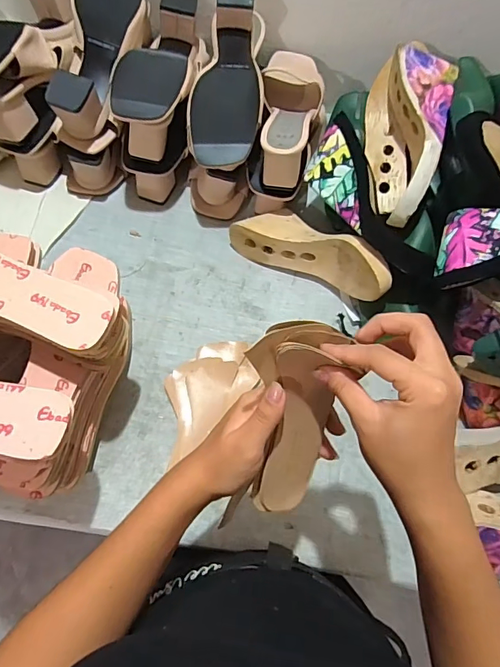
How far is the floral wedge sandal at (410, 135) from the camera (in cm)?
58.4
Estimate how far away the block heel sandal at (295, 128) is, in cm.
61.4
